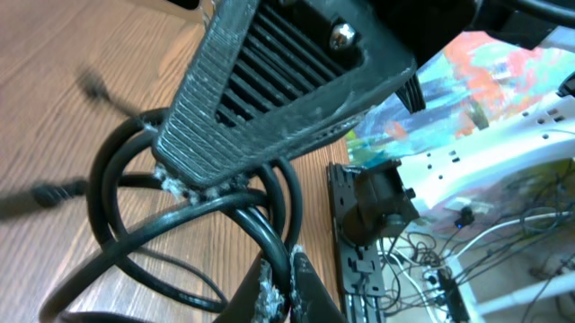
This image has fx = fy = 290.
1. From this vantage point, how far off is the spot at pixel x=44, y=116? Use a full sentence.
The estimated depth of the spot at pixel x=44, y=116 from the camera is 457 mm.
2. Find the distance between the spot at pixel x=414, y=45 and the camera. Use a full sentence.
From the look of it, the spot at pixel x=414, y=45 is 92 mm from the camera.
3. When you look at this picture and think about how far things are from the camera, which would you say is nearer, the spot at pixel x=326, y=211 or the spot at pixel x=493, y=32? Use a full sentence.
In the depth comparison of the spot at pixel x=326, y=211 and the spot at pixel x=493, y=32, the closer one is the spot at pixel x=493, y=32.
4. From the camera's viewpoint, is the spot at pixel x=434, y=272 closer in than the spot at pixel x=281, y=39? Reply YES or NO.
NO.
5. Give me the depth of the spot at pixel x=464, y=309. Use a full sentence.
The depth of the spot at pixel x=464, y=309 is 1455 mm.
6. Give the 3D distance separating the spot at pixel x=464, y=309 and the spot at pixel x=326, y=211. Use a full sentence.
The direct distance between the spot at pixel x=464, y=309 and the spot at pixel x=326, y=211 works out to 1400 mm.
